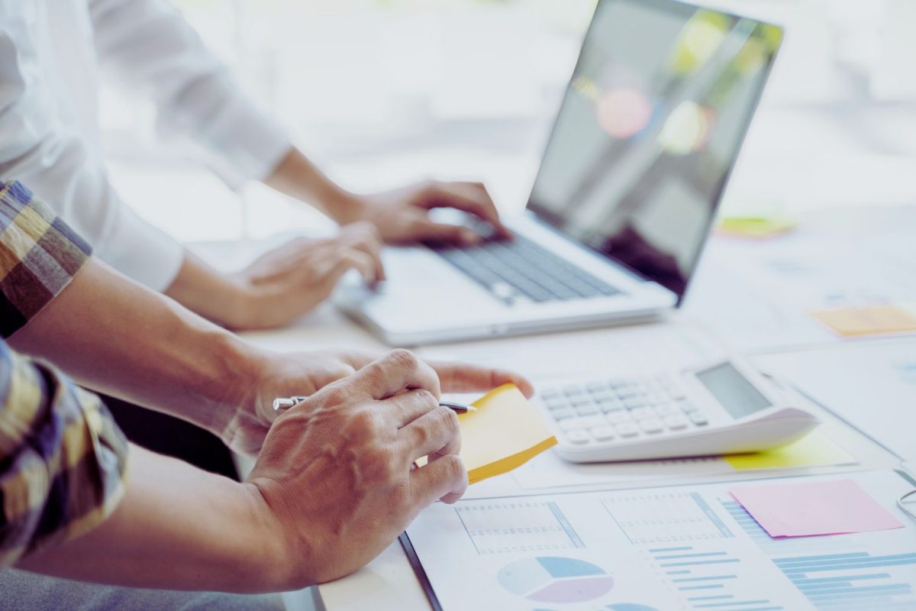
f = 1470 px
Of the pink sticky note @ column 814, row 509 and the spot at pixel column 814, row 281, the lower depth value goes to the pink sticky note @ column 814, row 509.
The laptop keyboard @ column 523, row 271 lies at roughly 46.3 in from the camera.
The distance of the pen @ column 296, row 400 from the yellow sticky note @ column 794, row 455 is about 12.2 in.
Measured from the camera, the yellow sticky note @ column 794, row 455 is 35.9 in away.
